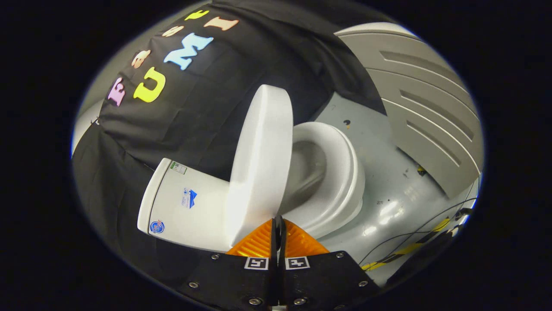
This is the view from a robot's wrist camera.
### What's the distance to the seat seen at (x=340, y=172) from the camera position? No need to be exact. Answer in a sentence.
The seat seen at (x=340, y=172) is at a depth of 24 centimetres.

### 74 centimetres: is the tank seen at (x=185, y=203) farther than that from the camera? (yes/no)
no

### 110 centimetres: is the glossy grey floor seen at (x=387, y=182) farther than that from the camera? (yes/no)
no

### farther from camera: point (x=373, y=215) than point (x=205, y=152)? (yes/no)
no

